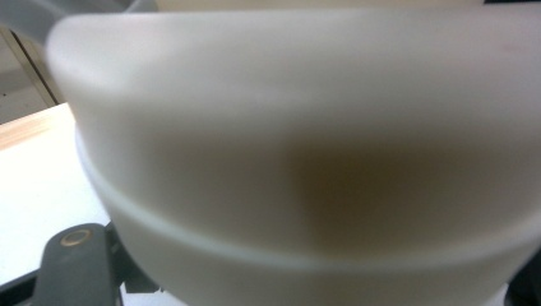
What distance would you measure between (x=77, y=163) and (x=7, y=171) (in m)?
0.046

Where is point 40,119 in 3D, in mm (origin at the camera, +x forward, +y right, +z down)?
(290, -243, -36)

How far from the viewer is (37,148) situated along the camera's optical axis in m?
0.211

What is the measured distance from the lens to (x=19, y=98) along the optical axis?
41.87 inches

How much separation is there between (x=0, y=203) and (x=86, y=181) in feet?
0.153

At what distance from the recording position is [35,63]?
1.060 meters

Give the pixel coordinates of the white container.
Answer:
[306, 158]

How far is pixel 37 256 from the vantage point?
0.458 ft

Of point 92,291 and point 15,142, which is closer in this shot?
point 92,291

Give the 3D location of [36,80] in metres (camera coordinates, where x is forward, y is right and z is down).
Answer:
(1.080, -0.921, -0.285)

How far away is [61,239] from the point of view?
0.063 m

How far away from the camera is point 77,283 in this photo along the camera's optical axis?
52mm

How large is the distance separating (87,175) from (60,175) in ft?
0.061

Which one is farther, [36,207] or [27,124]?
[27,124]

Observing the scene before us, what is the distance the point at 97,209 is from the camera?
0.163m

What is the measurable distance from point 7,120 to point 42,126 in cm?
110.7

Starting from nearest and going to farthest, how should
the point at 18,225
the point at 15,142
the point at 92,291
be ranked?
the point at 92,291
the point at 18,225
the point at 15,142

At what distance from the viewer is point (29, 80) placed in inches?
42.07
